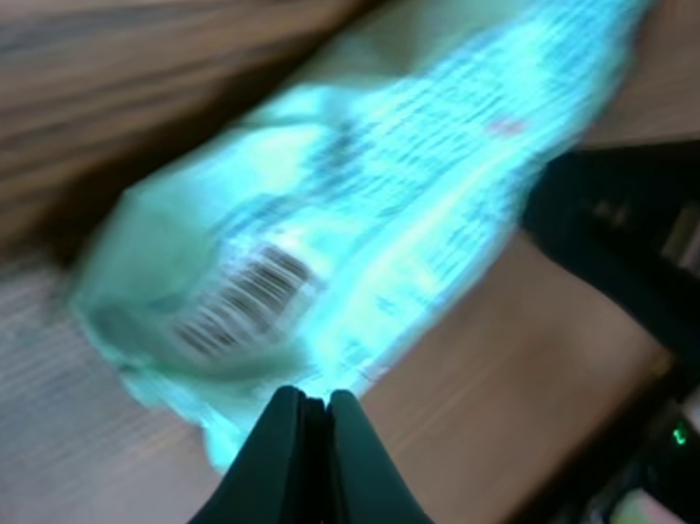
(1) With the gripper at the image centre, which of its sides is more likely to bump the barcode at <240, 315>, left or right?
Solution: Left.
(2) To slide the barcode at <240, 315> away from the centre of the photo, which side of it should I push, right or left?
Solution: Right.
